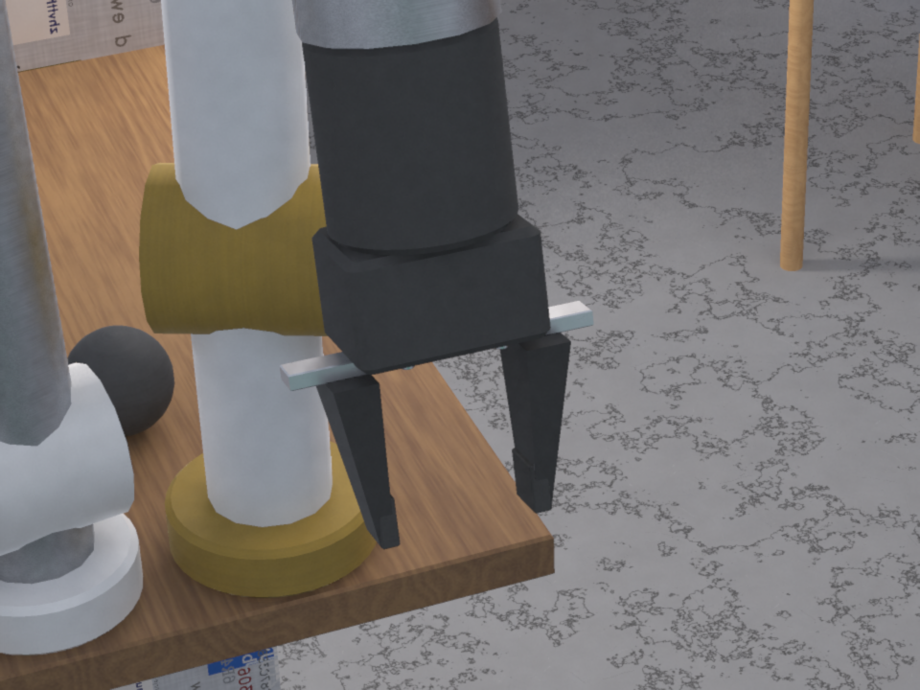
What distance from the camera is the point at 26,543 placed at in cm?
145.3

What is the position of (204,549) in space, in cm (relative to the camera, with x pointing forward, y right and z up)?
(149.7, -14.7, -11.8)

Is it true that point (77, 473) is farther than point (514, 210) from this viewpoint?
Yes

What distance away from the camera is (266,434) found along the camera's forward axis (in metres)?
1.473

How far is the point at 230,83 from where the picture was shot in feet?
4.478

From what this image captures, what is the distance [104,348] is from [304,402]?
0.639ft

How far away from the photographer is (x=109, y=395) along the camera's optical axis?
1.608 metres

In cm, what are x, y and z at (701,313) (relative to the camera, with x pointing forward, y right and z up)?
(312.9, 29.1, 3.7)

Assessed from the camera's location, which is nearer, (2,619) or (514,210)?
(514,210)

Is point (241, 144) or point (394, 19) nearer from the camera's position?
point (394, 19)

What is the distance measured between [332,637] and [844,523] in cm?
56.4

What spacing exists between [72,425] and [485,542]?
0.866 ft

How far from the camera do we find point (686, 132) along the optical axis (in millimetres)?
3518

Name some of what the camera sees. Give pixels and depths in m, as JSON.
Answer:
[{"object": "ball", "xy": [129, 373], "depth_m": 1.609}]

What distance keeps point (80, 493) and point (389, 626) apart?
4.038ft

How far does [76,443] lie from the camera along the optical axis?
1.435 meters

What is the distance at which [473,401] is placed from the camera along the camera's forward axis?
2.987 metres

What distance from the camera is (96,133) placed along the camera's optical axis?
200.2 centimetres
